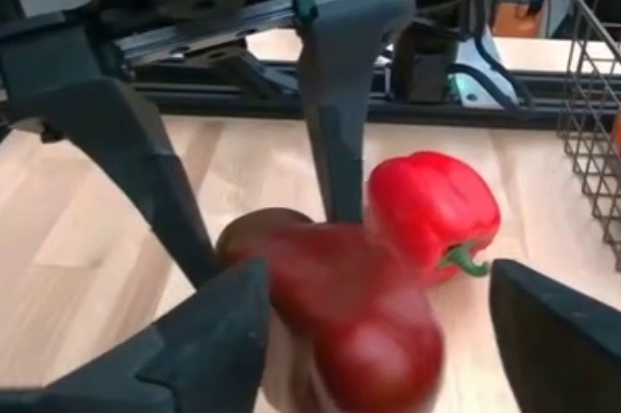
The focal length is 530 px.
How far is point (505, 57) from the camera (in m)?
0.558
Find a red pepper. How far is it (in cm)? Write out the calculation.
Pixel: (433, 211)
Endpoints: (433, 152), (433, 281)
Span in the image = 281 − 152 = 129 px
True span ≈ 7.9 cm
Depth = focal length × true span ÷ span in the image = 530 × 7.9 ÷ 129 = 32.5 cm
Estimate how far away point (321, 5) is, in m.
0.152
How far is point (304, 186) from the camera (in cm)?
40.9
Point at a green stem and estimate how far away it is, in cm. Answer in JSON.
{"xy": [458, 253], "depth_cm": 30.4}
